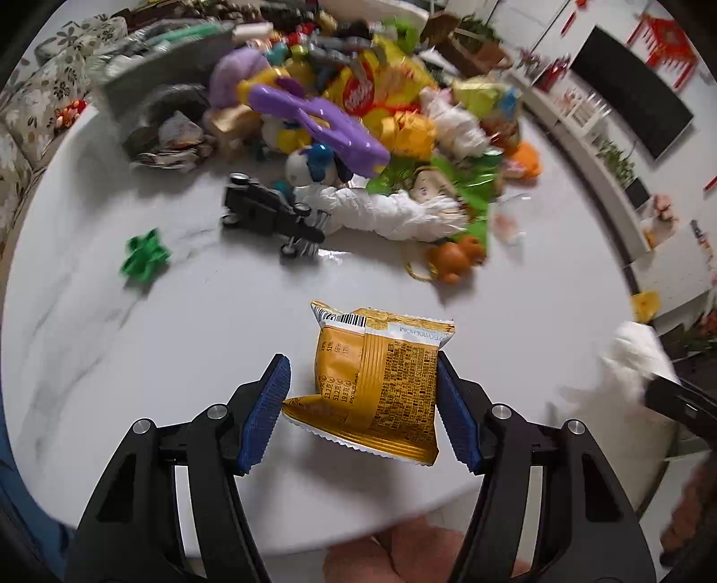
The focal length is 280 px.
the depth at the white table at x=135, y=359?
0.123 meters

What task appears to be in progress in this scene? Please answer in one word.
Tidying

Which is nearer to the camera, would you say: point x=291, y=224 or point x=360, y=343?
point x=360, y=343

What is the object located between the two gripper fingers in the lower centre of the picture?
It is a small orange-yellow packet with printed text and a barcode.

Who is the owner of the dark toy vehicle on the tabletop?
The owner of the toy vehicle cannot be determined from the photograph.

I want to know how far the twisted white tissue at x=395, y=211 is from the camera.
0.167 meters

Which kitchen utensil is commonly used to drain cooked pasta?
A colander

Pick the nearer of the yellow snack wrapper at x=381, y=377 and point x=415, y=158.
the yellow snack wrapper at x=381, y=377

